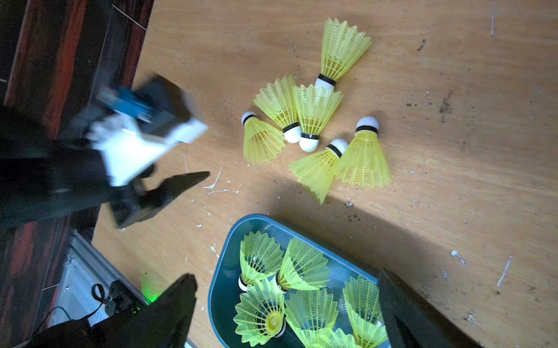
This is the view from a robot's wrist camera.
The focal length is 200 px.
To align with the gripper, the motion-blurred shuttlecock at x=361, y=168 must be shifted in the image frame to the left.
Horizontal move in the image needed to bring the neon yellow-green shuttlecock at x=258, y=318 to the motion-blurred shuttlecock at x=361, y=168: right.
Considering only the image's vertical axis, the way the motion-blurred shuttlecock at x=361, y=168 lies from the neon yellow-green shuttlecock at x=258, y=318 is up.
